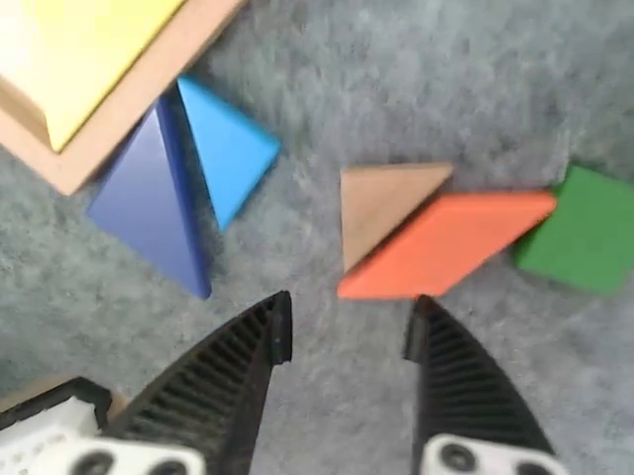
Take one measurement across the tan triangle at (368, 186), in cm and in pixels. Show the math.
Actual size ≈ 2.5 cm
Opposite edges: (350, 167), (402, 222)
Size in pixels = √((402 - 350)² + (222 - 167)²) = 76 px
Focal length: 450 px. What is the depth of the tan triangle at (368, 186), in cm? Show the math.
Depth = focal length · actual size / size in pixels = 450 · 2.5 / 76 = 14.8 cm
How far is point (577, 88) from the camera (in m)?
0.13
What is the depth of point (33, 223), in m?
0.16
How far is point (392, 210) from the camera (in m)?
0.14
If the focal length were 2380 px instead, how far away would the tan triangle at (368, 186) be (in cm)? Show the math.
Depth = focal length · actual size / size in pixels = 2380 · 2.5 / 76 = 78.3 cm
